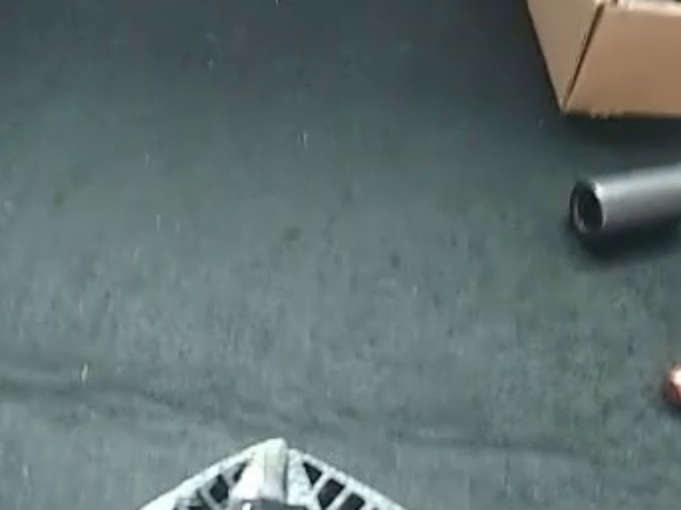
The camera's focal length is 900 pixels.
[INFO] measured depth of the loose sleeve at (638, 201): 248 millimeters
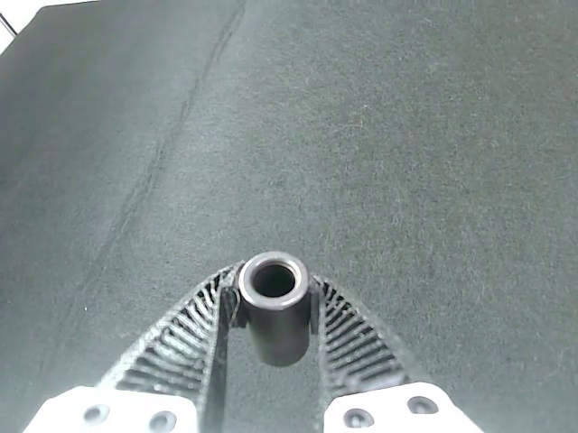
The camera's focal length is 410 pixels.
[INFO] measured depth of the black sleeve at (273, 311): 112 millimeters
